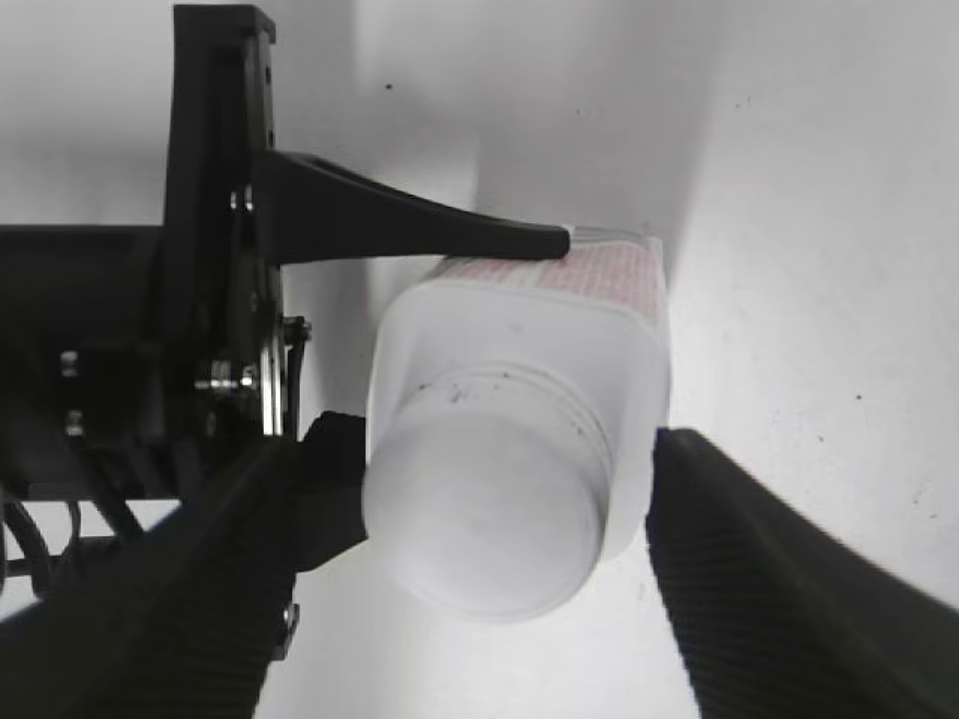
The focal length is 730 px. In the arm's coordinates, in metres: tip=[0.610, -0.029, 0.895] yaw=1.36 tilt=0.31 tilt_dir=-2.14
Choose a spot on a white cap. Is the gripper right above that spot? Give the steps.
White cap: pixel (487, 486)
Where the gripper would land: (476, 486)
Gap right in the image ≈ 0.007 m
Gap up in the image ≈ 0.012 m
Image right, in the arm's axes = (cos(yaw), sin(yaw)) = (cos(1.36), sin(1.36)) = (0.209, 0.978)
Image up, in the arm's axes = (-sin(yaw), cos(yaw)) = (-0.978, 0.209)
Move = gap right × image right + gap up × image up = 0.007 × (0.209, 0.978) + 0.012 × (-0.978, 0.209) = (-0.010, 0.009) m
Goal = tip + move = (0.610, -0.029) + (-0.010, 0.009) = (0.600, -0.020) m
Distance to move = √((-0.010)² + 0.009²) = 0.013 m
Lined up (within 0.02 m)? 0.013 < 0.02, so yes
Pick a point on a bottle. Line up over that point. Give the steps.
Bottle: pixel (520, 381)
Where the gripper would land: (476, 486)
Gap right in the image ≈ 0.009 m
Gap up in the image ≈ 0.022 m
Image right, in the arm's axes = (cos(yaw), sin(yaw)) = (cos(1.36), sin(1.36)) = (0.209, 0.978)
Image up, in the arm's axes = (-sin(yaw), cos(yaw)) = (-0.978, 0.209)
Move = gap right × image right + gap up × image up = 0.009 × (0.209, 0.978) + 0.022 × (-0.978, 0.209) = (-0.020, 0.013) m
Goal = tip + move = (0.610, -0.029) + (-0.020, 0.013) = (0.590, -0.016) m
Distance to move = √((-0.020)² + 0.013²) = 0.024 m
Lined up already (within 0.02 m)? 0.024 ≥ 0.02, so no
